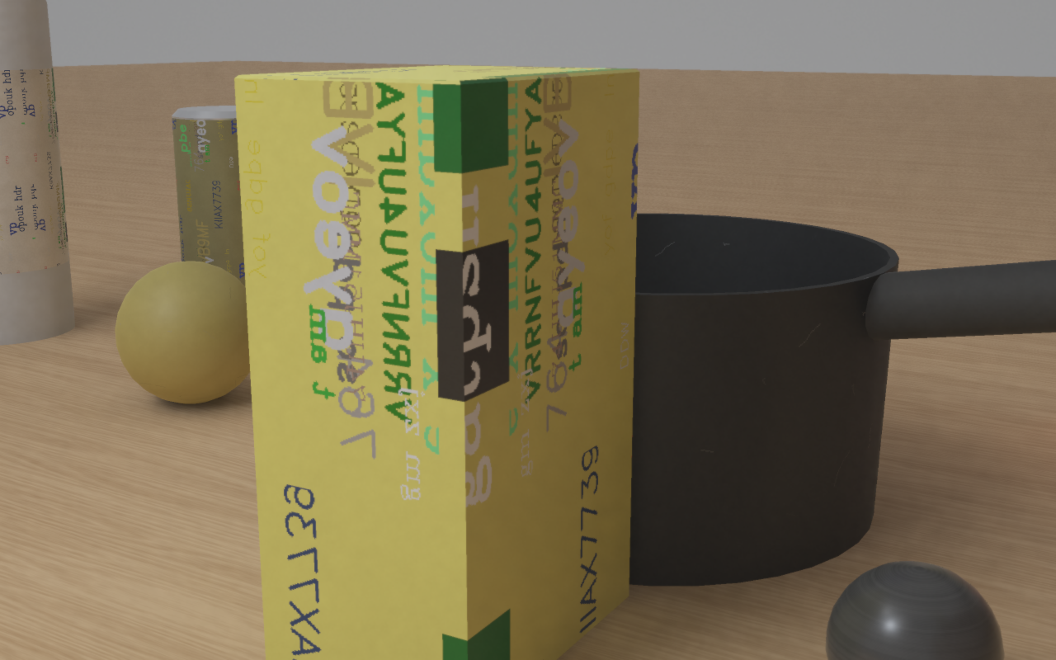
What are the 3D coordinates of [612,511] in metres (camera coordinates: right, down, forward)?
(0.025, 0.054, 0.372)

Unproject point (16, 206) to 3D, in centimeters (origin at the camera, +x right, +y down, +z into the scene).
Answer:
(-28.1, -6.8, 68.8)

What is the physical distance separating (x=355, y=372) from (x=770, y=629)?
15.2cm

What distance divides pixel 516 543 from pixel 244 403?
0.30 metres

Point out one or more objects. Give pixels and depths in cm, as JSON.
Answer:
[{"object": "box", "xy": [440, 355], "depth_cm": 29.3}]

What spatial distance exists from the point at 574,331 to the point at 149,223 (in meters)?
0.87

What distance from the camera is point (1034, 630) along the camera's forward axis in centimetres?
36.9

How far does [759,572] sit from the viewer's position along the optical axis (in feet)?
1.32

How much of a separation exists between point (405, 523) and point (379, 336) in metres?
0.05

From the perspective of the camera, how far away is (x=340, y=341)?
0.31 meters

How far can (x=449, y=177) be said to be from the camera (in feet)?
0.92

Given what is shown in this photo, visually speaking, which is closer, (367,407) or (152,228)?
(367,407)

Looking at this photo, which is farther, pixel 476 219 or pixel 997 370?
pixel 997 370

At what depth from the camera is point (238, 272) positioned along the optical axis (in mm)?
793

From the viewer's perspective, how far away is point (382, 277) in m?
0.30

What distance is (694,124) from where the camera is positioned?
2.26 m

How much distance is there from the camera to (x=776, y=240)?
516mm

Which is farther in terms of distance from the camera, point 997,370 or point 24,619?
point 997,370
